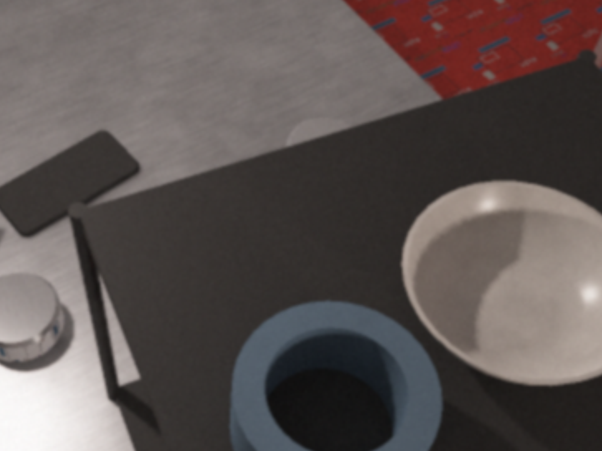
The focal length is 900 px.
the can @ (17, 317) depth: 82.2 centimetres
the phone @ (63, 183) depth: 95.6 centimetres
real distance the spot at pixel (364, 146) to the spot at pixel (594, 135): 16.3 centimetres
